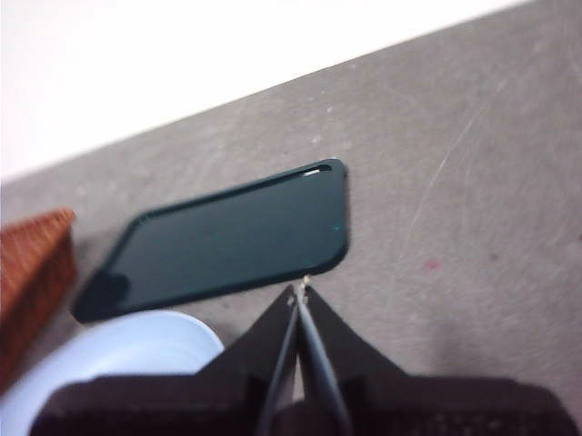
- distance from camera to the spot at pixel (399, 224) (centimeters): 32.7
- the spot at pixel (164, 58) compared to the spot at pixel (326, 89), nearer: spot at pixel (326, 89)
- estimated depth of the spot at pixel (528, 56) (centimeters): 47.6
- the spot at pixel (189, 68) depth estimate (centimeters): 75.2
